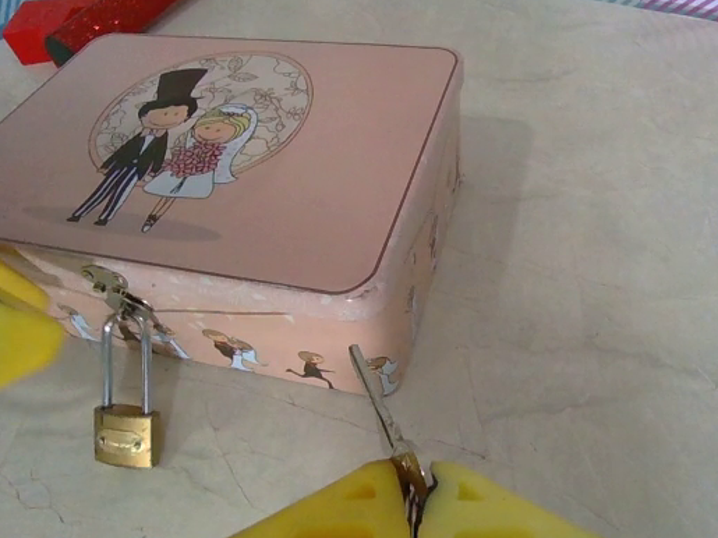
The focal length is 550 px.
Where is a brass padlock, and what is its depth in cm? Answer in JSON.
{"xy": [126, 428], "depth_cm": 25.0}
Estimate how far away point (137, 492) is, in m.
0.25
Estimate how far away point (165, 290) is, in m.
0.23
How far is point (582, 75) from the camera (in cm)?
42.1
